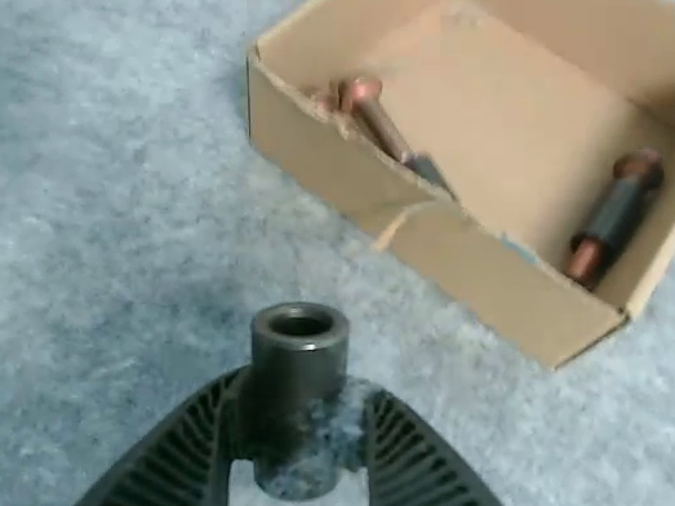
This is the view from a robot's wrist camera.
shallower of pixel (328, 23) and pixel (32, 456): Pixel (32, 456)
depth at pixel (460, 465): 9.5 cm
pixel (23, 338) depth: 19.4 cm
